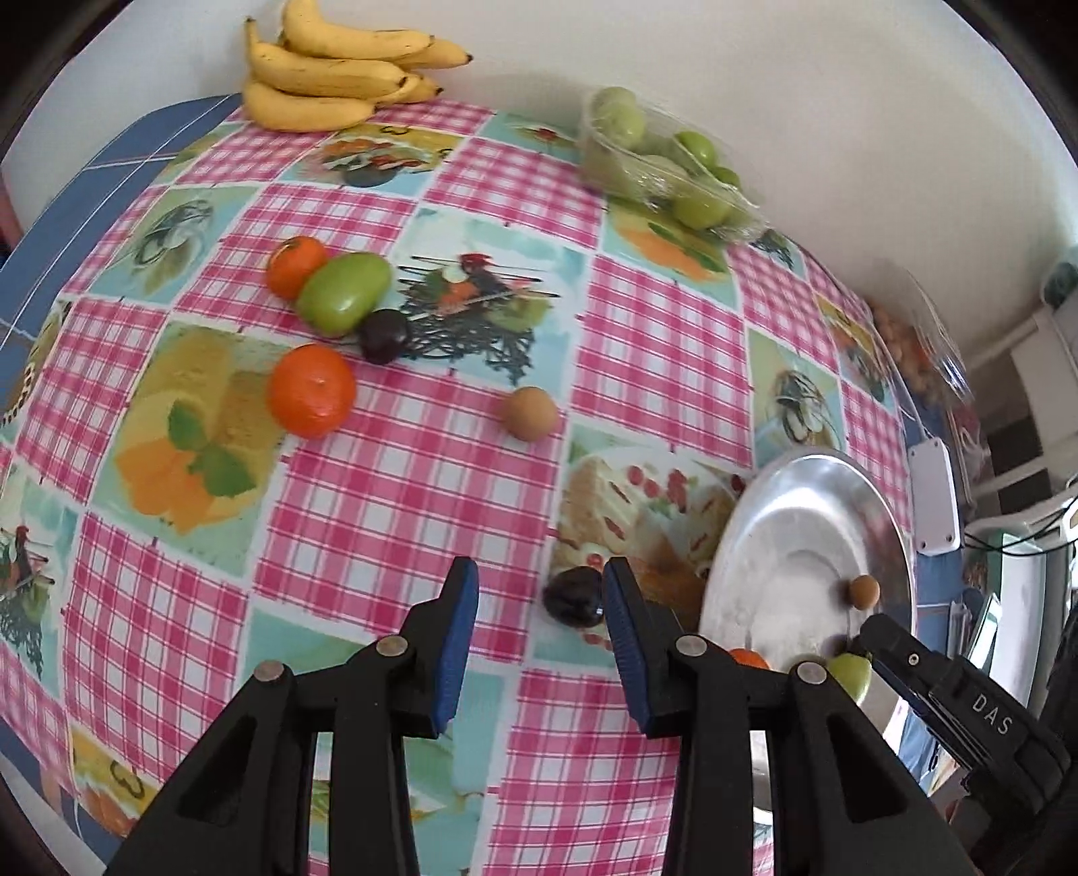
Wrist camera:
<question>Which is further into the scene, the plate or the green fruit at (344, 294)? Answer in JSON.</question>
<answer>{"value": "plate"}</answer>
<question>If I'm looking through this camera, how far away is the tan fruit at (531, 413) in centimeters? Answer in JSON.</question>
<answer>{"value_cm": 18.2}</answer>
<question>What gripper opening do I need for the tan fruit at (531, 413) in centimeters? Answer in JSON.</question>
<answer>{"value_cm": 2.6}</answer>
<question>I'd like to know the distance between the tan fruit at (531, 413) and the dark plum at (573, 597). In centimeters, please. Answer in JSON.</question>
<answer>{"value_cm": 8.1}</answer>
